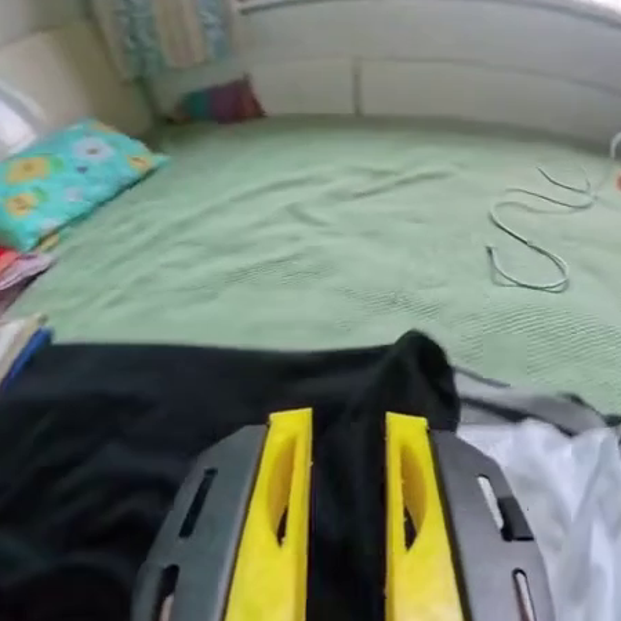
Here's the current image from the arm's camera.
estimated depth of the surface at (x=493, y=422) = 247 millimeters
estimated depth of the surface at (x=217, y=574) = 60 millimeters
estimated depth of the surface at (x=453, y=327) = 390 millimeters
estimated depth of the surface at (x=186, y=563) = 62 millimeters
estimated depth of the surface at (x=129, y=262) = 650 millimeters
estimated depth of the surface at (x=200, y=138) = 1248 millimeters
